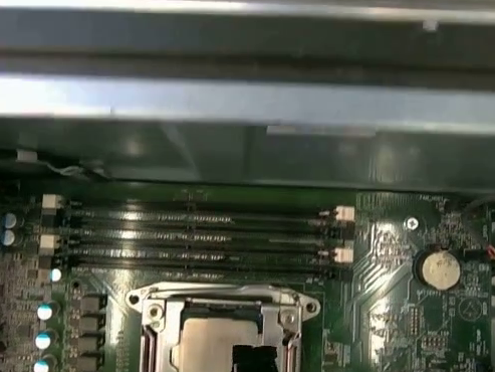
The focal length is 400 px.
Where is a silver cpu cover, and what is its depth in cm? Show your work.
Location: (194, 322)
Edge pixels: (142, 340), (300, 344)
Size in pixels = sqrt((300 - 142)**2 + (344 - 340)**2) = 158 px
Physical size ~ 8.2 cm
Depth = focal length * physical size / size in pixels = 400 * 8.2 / 158 = 20.8 cm
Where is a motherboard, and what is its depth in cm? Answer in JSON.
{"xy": [86, 297], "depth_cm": 20.7}
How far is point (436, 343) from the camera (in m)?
0.21
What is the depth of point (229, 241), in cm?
21.2
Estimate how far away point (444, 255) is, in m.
0.20
